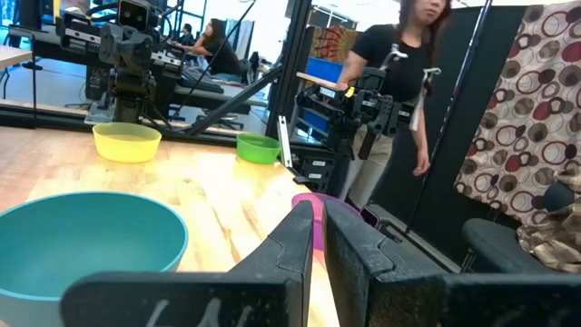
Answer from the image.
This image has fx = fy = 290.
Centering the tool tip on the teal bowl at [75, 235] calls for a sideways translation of 0.23 meters to the left.
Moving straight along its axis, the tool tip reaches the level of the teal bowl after 0.15 meters.
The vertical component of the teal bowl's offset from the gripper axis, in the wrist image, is 0.11 meters down.
